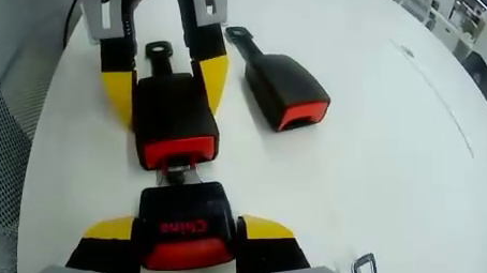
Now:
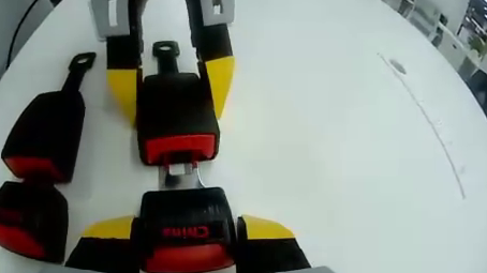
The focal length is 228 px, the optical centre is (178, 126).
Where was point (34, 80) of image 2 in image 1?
hidden
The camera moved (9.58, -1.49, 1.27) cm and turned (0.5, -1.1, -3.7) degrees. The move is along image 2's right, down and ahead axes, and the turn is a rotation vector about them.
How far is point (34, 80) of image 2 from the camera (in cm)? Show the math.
Match in image 1: hidden, so can't triangulate
Estimated depth ≈ 22.2 cm
